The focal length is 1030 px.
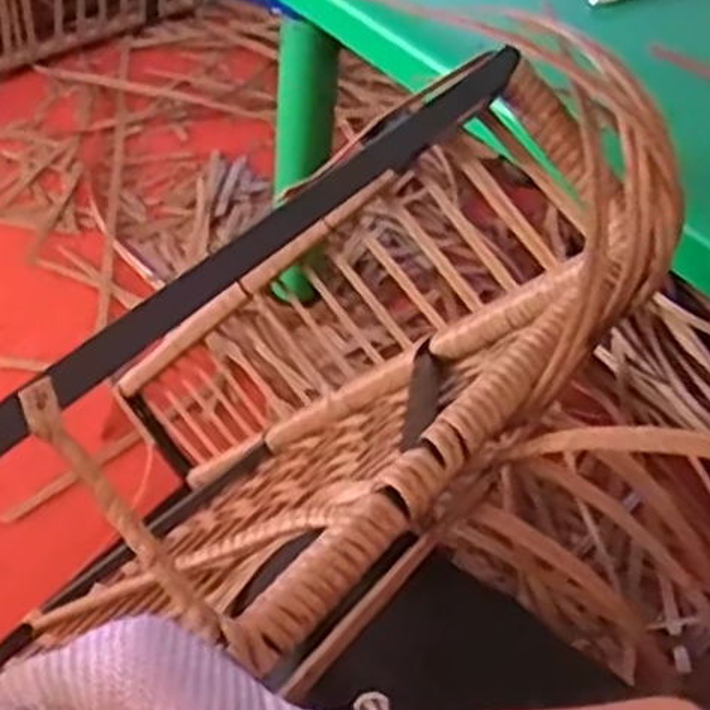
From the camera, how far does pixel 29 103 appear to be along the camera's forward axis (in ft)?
4.885

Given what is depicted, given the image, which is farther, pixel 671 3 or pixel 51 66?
pixel 51 66

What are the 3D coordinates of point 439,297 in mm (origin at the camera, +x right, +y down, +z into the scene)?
(99, -70, 1244)

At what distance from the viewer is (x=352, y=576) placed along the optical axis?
0.387 m

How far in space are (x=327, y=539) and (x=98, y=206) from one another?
3.359 feet

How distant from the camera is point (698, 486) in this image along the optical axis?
1.058 metres

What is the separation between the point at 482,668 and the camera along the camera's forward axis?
1.388 ft

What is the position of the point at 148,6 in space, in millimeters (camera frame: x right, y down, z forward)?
(-325, -547, 1585)

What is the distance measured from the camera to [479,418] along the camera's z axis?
1.446 ft

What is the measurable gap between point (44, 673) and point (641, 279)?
1.076 ft

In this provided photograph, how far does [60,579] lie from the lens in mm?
989

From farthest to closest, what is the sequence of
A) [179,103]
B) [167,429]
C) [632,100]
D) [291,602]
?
[179,103], [167,429], [632,100], [291,602]

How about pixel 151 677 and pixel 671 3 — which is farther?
pixel 671 3

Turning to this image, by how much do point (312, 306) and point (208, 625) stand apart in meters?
0.921

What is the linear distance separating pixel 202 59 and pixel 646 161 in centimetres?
121.0

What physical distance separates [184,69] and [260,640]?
1.335 meters

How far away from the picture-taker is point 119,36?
5.237 ft

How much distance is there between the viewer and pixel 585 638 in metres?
0.976

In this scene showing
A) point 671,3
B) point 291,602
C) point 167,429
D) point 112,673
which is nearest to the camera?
point 112,673

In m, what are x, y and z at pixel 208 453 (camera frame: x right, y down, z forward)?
(-0.147, 0.098, 1.024)

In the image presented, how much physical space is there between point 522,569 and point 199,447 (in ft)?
1.094

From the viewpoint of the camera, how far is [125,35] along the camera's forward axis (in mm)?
1598

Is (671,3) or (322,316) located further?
(322,316)
